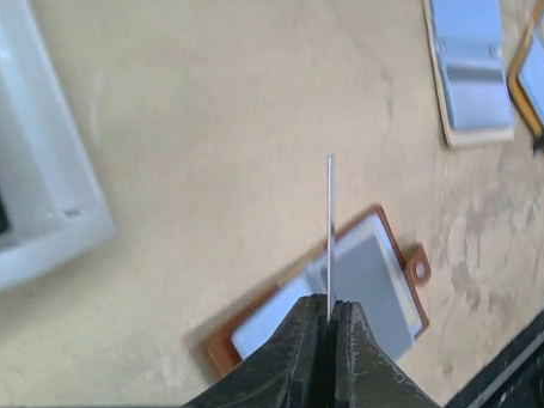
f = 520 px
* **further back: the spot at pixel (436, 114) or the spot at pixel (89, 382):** spot at pixel (436, 114)
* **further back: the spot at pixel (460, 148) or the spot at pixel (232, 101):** spot at pixel (460, 148)
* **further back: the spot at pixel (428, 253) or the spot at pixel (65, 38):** spot at pixel (428, 253)
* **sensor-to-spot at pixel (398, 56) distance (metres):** 0.379
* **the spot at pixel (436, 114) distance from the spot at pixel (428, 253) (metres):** 0.112
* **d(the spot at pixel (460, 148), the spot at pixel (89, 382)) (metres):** 0.319
